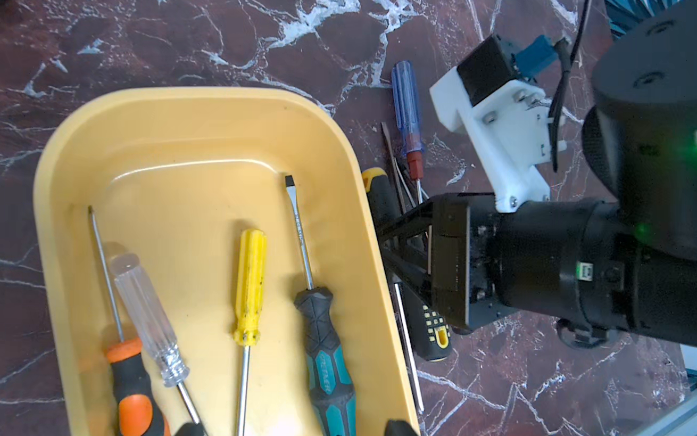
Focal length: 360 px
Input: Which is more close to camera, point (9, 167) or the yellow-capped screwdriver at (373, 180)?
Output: point (9, 167)
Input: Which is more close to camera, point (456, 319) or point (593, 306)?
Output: point (593, 306)
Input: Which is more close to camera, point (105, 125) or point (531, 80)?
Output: point (105, 125)
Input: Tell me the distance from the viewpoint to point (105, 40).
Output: 0.210 meters
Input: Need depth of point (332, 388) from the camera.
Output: 0.224 meters
